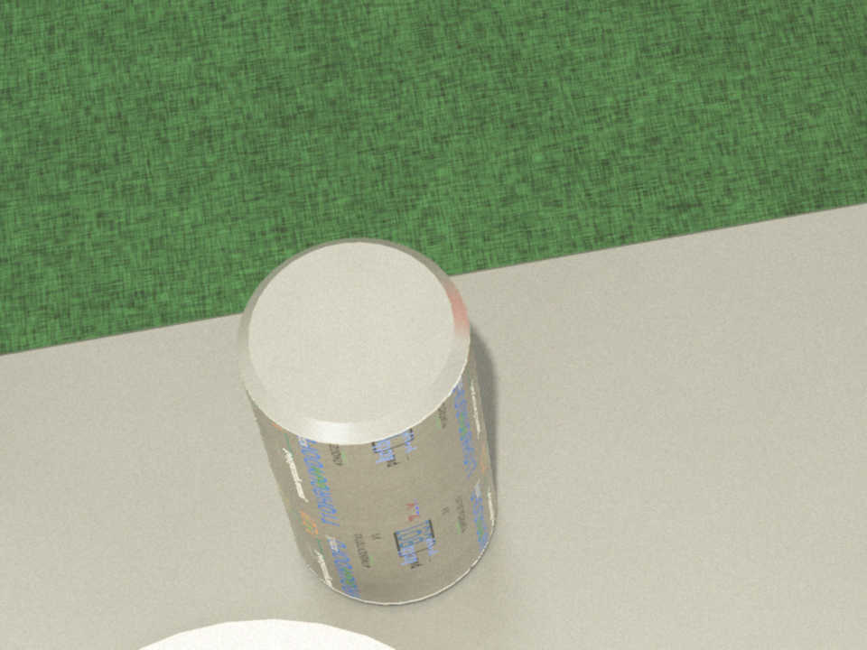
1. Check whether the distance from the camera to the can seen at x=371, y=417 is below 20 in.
no
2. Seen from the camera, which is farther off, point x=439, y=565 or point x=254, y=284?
point x=254, y=284
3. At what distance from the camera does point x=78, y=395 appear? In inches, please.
32.8
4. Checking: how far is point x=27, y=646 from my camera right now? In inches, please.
31.1
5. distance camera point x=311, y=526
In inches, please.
29.4
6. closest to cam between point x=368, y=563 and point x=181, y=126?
point x=368, y=563
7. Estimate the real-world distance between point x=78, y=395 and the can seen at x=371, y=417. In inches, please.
7.2
